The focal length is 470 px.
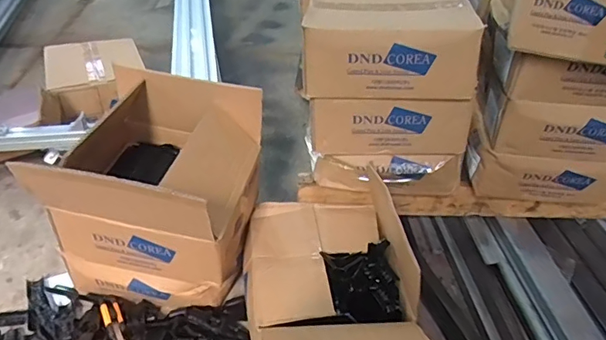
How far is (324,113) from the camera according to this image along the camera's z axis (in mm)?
908

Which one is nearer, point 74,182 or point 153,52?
point 74,182

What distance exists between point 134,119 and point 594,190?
3.339 ft

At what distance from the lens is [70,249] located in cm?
89.8

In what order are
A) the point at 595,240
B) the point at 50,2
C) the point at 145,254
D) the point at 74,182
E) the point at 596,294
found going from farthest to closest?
1. the point at 50,2
2. the point at 595,240
3. the point at 596,294
4. the point at 145,254
5. the point at 74,182

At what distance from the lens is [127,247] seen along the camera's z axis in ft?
2.796

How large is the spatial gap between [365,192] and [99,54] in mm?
1007

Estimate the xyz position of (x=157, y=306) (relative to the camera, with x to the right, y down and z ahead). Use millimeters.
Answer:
(-293, 275, 977)

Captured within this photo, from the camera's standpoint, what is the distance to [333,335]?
762 millimetres

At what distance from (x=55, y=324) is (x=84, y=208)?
27.4cm

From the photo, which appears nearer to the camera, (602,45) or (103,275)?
(602,45)

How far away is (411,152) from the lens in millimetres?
954

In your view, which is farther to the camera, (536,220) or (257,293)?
(536,220)

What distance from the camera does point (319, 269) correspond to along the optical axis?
0.898 meters

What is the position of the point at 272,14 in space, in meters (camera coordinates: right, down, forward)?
(-0.140, -0.731, 2.224)

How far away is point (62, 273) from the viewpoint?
3.392ft

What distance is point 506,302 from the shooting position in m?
0.980

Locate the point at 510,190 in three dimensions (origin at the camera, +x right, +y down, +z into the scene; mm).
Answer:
(464, 47, 1039)

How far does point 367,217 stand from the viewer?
1.037 m

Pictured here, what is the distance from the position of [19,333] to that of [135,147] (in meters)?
0.408

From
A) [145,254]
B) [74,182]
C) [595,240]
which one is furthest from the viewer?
[595,240]

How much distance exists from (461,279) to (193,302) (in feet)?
1.910

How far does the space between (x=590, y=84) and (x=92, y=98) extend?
1275mm
